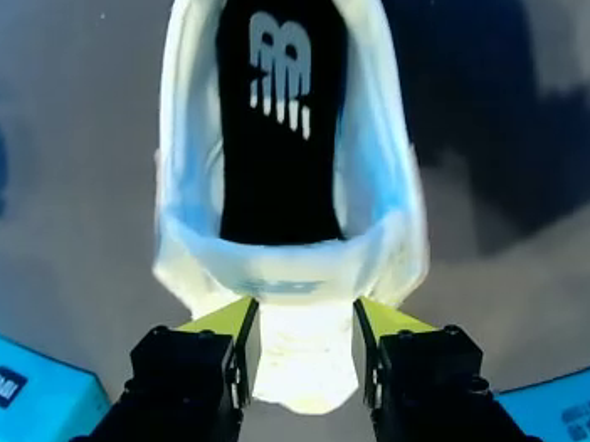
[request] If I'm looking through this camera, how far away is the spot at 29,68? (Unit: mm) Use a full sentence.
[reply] The spot at 29,68 appears at a camera distance of 197 mm.
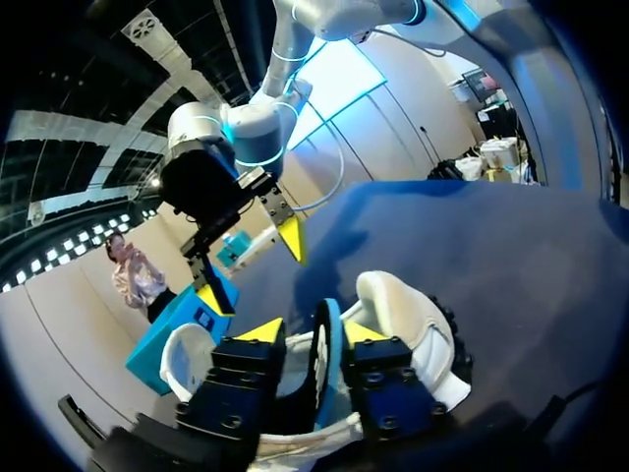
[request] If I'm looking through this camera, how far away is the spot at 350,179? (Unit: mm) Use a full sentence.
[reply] The spot at 350,179 appears at a camera distance of 2102 mm.
